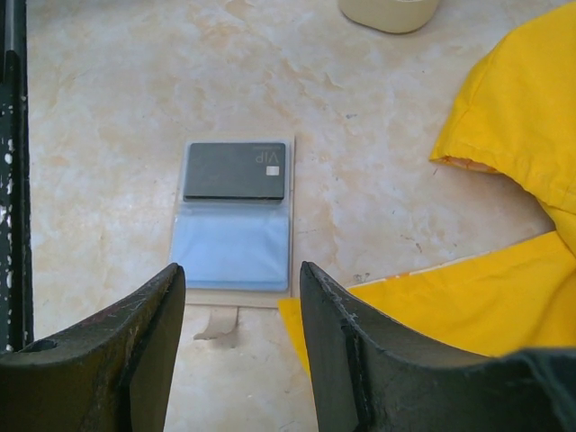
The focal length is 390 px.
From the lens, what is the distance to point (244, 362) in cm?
28.8

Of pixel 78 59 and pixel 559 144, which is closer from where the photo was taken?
pixel 559 144

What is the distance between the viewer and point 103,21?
42.6 cm

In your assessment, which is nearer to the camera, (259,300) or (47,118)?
(259,300)

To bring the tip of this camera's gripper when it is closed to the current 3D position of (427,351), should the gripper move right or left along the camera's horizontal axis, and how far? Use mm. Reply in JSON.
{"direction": "right", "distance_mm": 44}

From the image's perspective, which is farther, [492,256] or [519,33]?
[519,33]

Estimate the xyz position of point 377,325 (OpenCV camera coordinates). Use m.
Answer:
(0.020, 0.025, 0.091)

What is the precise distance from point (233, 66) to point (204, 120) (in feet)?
0.231

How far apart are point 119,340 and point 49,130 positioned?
376 mm

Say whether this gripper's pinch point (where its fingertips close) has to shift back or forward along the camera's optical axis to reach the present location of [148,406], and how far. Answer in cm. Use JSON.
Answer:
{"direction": "back", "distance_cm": 5.8}

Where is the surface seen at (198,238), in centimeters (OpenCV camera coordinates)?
(-7.5, 1.9, 31.7)

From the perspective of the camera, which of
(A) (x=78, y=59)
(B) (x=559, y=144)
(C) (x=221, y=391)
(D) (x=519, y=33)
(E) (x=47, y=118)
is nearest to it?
(C) (x=221, y=391)

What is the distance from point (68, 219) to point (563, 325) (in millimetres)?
400

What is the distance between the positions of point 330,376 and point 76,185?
0.330 m

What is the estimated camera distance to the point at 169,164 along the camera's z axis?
353mm

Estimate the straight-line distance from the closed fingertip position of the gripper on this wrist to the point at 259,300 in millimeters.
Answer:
163

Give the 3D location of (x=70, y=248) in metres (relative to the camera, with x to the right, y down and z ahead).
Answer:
(-0.190, 0.029, 0.322)

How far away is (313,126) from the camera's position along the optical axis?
368 mm

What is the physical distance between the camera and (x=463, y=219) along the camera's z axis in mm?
333

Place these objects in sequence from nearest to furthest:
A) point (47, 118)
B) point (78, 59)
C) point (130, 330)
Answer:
1. point (130, 330)
2. point (47, 118)
3. point (78, 59)

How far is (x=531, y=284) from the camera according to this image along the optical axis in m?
0.295

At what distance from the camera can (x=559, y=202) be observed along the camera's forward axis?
0.985 feet

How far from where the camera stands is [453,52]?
40.0 centimetres

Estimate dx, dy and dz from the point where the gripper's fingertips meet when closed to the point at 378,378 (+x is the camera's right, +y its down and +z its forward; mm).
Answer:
(33, 5, -82)

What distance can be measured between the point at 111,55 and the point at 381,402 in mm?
450

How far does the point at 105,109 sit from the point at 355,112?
24.7cm

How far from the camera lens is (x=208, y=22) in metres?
0.421
